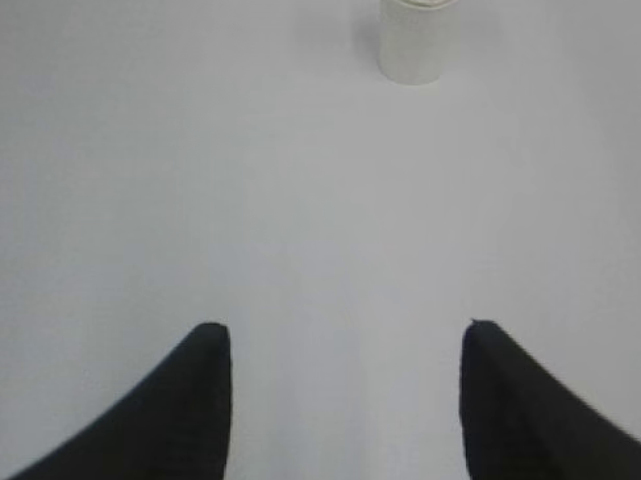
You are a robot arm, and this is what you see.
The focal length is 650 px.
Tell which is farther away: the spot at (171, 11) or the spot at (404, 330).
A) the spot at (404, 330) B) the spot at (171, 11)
B) the spot at (171, 11)
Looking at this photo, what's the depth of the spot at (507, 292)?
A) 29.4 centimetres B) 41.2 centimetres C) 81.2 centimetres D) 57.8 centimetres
B) 41.2 centimetres
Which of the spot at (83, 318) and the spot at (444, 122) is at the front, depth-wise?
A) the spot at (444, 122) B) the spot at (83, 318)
B) the spot at (83, 318)
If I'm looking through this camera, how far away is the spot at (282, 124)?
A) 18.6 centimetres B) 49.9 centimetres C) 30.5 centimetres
B) 49.9 centimetres
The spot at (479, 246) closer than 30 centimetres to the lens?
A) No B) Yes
A) No
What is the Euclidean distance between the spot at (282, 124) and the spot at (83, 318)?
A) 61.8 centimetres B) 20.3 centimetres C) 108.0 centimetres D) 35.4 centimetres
B) 20.3 centimetres
